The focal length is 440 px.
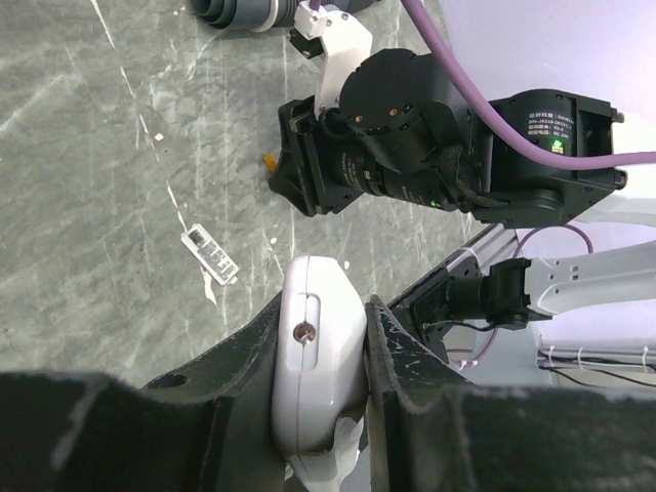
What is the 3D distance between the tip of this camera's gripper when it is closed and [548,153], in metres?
0.175

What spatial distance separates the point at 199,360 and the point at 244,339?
0.049ft

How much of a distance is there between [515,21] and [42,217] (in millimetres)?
745

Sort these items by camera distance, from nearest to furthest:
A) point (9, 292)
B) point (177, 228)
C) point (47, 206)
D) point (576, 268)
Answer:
point (9, 292), point (47, 206), point (177, 228), point (576, 268)

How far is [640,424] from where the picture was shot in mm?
34

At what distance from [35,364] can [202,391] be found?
0.976ft

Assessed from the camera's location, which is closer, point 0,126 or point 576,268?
point 0,126

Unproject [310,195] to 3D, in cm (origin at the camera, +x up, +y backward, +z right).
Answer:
(4.4, -38.9, -1.5)

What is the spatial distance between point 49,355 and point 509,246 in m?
0.754

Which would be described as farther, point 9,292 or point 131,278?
point 131,278

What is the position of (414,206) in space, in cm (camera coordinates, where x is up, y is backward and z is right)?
(5.7, -63.4, 12.6)

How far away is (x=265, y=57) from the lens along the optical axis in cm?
47.7

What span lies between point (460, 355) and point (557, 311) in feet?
0.622

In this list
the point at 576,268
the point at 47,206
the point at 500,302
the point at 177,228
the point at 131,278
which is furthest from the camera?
the point at 500,302

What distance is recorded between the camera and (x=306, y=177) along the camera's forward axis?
379mm

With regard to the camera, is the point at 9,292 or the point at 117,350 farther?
the point at 117,350

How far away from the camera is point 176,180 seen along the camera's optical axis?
0.391m

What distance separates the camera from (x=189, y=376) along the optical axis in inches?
3.14

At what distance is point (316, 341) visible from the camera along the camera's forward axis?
10.1cm

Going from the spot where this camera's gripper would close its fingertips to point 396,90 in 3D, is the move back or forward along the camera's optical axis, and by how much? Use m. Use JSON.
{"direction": "forward", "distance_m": 0.100}

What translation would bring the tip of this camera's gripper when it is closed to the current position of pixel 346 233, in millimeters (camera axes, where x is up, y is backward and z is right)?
(34, -381, 21)

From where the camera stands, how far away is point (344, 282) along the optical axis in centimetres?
11.2

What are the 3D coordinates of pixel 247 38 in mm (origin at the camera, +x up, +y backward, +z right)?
(215, -463, -83)

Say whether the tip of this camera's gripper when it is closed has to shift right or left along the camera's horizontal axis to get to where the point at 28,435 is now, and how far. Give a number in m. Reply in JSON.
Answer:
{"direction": "left", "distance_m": 0.023}

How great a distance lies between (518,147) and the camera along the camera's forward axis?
9.82 inches

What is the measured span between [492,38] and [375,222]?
0.442 meters

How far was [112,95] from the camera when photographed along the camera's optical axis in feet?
1.188
